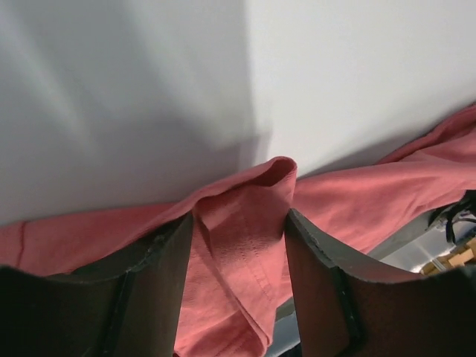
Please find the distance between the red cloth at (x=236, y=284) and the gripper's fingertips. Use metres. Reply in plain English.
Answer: Measured from the fingertips, the red cloth at (x=236, y=284) is 0.036 meters away.
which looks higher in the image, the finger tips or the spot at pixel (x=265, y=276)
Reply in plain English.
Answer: In the image, the finger tips appear higher than the spot at pixel (x=265, y=276).
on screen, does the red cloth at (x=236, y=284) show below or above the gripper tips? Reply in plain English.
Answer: The red cloth at (x=236, y=284) appears below the gripper tips in the image.
